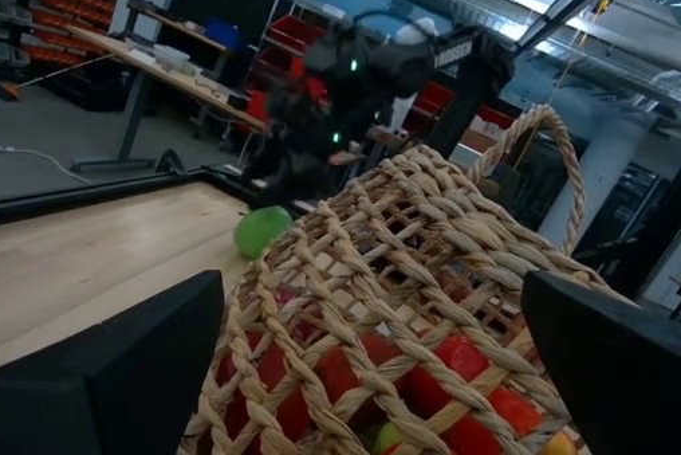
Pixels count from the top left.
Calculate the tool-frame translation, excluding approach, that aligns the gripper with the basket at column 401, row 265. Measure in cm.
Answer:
right by 1.4, then down by 2.2
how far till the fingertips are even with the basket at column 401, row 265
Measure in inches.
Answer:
2.4
